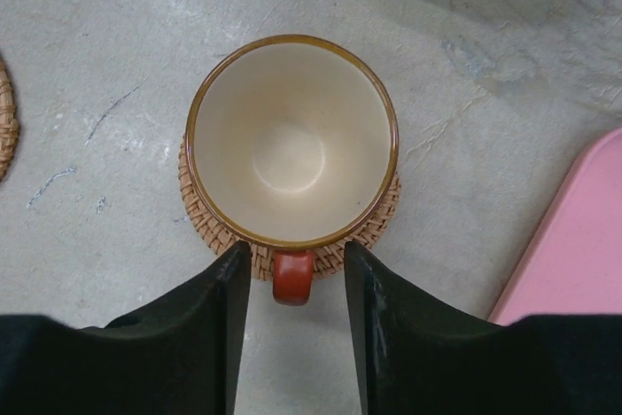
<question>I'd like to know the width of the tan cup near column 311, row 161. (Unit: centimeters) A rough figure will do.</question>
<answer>6 centimeters.</answer>
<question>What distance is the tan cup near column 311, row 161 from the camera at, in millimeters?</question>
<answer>165 millimeters.</answer>
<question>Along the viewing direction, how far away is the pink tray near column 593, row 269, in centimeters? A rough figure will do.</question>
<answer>18 centimeters.</answer>
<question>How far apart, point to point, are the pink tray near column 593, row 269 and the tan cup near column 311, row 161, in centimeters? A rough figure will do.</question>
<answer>14 centimeters.</answer>
